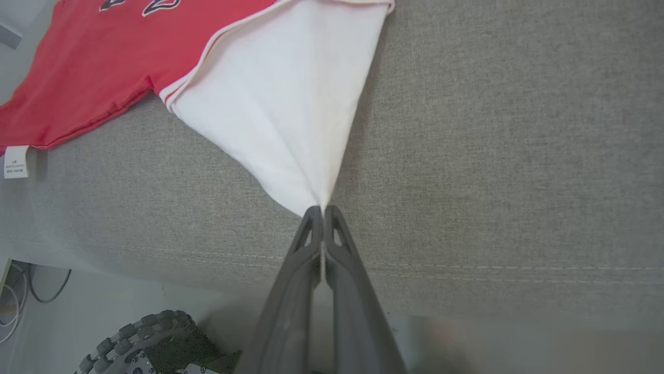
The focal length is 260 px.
Depth reading at the point at column 270, row 26 in millimeters? Reply in plain English.
Answer:
About 146 mm.
Find out if the point at column 193, row 88 is farther than 73 mm from the camera
(Y/N)
Answer:
Y.
Okay, the point at column 469, row 87 versus the robot wheel at column 140, row 337: which one's closer to the camera? Reply in plain English.
Answer:
the point at column 469, row 87
How far into the scene is the white sleeve at column 291, row 104, counting from the camera in millimeters? Reply in plain English.
Answer:
The depth is 138 mm.
